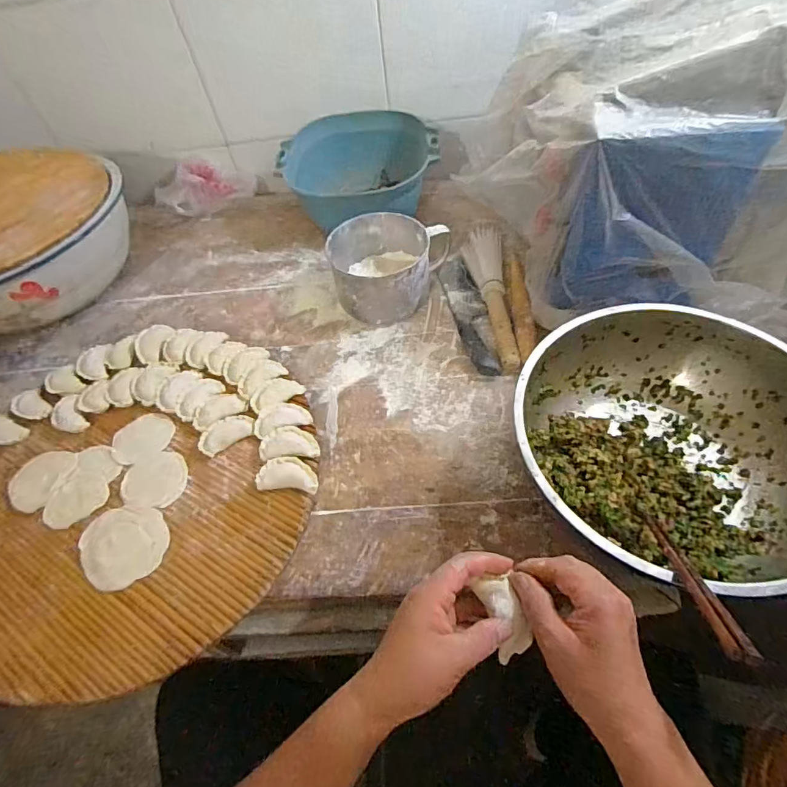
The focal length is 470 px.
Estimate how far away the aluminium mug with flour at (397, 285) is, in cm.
69.8
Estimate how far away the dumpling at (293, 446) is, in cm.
56.2
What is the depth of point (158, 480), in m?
0.550
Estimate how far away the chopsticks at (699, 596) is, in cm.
36.3
